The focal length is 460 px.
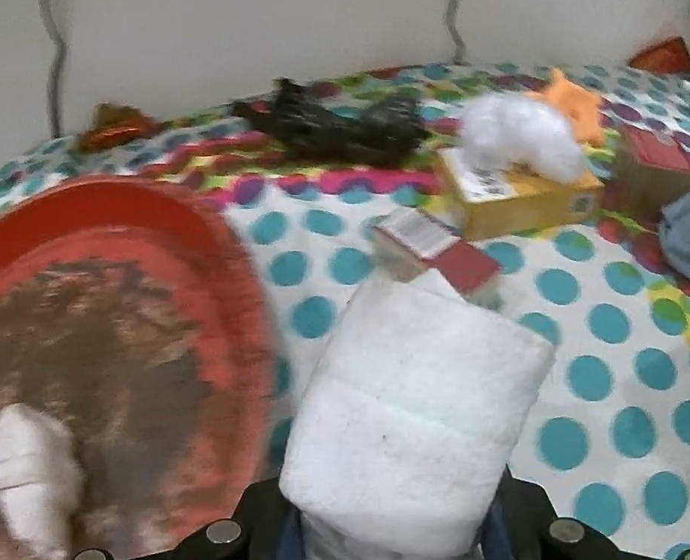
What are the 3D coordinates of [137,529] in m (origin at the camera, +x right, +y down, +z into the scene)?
(-0.094, 0.105, 0.165)

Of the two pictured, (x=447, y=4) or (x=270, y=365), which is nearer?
(x=270, y=365)

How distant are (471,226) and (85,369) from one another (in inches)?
8.86

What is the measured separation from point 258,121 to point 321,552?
268mm

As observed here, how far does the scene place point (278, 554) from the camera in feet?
0.23

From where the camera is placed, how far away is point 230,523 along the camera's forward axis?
0.250 feet

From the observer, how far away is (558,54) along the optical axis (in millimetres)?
388

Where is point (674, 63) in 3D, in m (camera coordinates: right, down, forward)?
(0.357, -0.259, 0.379)

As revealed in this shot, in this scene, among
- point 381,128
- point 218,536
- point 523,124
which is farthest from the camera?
point 381,128

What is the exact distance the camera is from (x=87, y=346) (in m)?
0.23

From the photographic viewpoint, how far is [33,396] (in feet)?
0.71

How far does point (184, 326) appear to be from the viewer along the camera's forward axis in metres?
0.23

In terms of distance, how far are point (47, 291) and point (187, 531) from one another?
19.5 centimetres

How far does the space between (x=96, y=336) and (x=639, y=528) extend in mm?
289

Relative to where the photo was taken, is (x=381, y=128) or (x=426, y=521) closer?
(x=426, y=521)

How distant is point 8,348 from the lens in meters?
0.24

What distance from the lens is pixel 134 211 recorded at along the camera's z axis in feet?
0.91

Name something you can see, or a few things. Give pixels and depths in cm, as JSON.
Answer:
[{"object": "red tray", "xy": [44, 386], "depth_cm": 21.9}, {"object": "white foam block", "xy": [419, 396], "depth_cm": 8.1}, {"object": "dotted tablecloth", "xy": [623, 440], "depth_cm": 16.6}]
